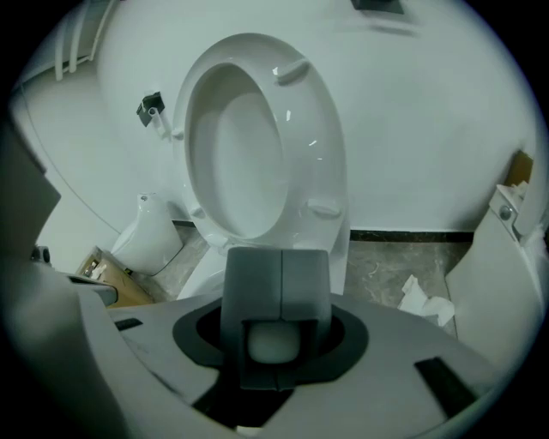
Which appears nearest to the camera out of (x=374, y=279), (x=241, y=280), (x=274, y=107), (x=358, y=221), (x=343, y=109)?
(x=241, y=280)

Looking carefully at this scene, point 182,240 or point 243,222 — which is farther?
point 182,240

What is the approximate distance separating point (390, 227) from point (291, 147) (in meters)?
0.72

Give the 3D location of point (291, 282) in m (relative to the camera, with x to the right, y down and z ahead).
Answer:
(0.011, 0.037, 0.072)

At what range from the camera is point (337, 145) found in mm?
128

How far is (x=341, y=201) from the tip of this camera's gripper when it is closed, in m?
0.13

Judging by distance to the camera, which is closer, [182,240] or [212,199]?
[212,199]

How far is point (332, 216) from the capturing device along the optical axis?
0.17 metres

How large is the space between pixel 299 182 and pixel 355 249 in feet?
2.20

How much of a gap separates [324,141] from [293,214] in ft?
0.35

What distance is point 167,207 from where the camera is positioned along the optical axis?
121.4cm

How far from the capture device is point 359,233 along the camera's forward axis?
0.63 m

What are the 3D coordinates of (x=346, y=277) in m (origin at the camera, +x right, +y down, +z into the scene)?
(0.352, 0.281, 0.548)

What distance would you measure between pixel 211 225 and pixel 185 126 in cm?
22.6

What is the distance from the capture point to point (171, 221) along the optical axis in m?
0.97

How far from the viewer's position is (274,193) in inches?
9.20

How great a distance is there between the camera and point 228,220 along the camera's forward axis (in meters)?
0.28

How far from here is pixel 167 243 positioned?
0.93m

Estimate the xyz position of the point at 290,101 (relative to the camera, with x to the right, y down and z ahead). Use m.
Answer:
(0.020, -0.140, 0.121)

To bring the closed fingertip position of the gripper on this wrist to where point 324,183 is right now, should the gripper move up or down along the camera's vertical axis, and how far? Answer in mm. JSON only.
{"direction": "up", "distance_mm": 99}

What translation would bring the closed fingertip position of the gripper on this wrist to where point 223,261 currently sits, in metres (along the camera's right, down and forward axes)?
(-0.129, 0.061, 0.225)

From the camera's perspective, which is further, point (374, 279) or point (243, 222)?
point (374, 279)

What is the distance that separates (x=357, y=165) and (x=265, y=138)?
1.355 ft

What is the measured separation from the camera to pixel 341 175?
0.14 meters

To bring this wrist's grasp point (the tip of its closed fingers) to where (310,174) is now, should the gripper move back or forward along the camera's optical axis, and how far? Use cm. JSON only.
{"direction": "forward", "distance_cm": 4.6}

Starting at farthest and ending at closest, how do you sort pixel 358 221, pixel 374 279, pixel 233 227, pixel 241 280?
pixel 358 221
pixel 374 279
pixel 233 227
pixel 241 280

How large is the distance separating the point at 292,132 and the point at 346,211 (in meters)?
0.12
